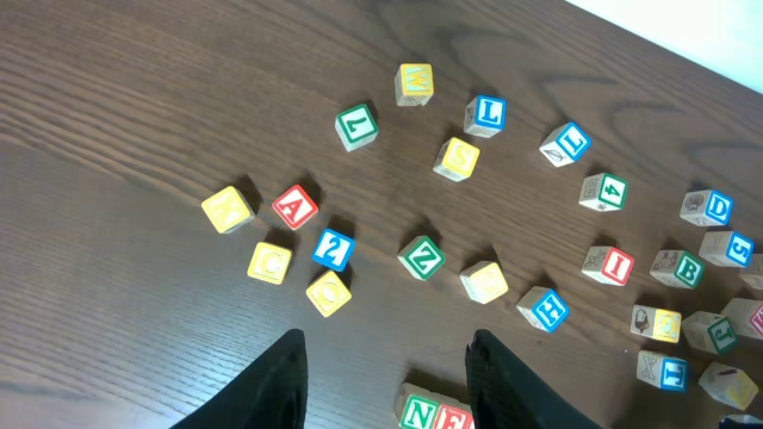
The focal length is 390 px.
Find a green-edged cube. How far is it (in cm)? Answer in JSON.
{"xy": [355, 124], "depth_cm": 35.0}
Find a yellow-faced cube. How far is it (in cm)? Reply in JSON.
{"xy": [227, 207], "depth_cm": 32.6}
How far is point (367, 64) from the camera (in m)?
0.388
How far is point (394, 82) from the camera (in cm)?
39.1
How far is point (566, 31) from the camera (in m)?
0.429
